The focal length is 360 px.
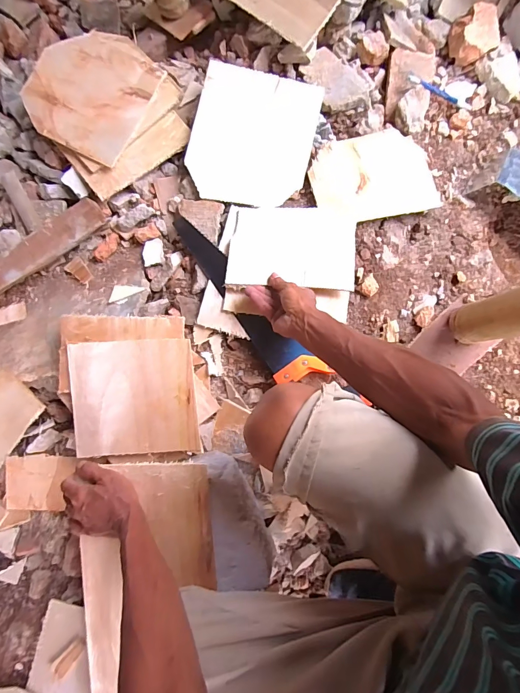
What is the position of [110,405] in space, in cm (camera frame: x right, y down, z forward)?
(-25.2, 10.0, 60.7)

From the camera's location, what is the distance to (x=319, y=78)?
0.664 meters

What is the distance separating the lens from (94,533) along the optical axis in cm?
53.3

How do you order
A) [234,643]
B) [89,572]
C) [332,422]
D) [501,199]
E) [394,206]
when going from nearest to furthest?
1. [332,422]
2. [234,643]
3. [89,572]
4. [394,206]
5. [501,199]

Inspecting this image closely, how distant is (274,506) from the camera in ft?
2.069

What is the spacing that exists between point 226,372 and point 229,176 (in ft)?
1.179

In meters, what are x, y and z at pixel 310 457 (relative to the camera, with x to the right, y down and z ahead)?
(0.051, 0.112, 0.363)

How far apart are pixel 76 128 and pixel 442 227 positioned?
2.287 ft

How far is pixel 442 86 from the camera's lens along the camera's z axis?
0.704m

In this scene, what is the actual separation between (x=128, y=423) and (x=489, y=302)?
1.906 ft

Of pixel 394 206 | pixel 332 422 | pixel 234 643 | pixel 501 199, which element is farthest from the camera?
pixel 501 199

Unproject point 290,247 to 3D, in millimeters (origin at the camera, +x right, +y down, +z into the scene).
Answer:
(53, -174, 634)

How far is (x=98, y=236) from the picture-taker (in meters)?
0.700

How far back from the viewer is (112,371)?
0.604 m

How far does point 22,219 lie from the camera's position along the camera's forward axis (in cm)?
71.4

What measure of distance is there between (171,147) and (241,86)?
0.547 ft

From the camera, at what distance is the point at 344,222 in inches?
24.86

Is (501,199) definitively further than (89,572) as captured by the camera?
Yes

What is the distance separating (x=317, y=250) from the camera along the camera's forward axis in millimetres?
626

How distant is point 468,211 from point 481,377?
0.306 m

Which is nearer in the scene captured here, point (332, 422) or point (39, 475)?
point (332, 422)

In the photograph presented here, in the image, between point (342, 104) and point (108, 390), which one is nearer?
point (108, 390)

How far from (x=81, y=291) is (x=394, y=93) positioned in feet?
2.312
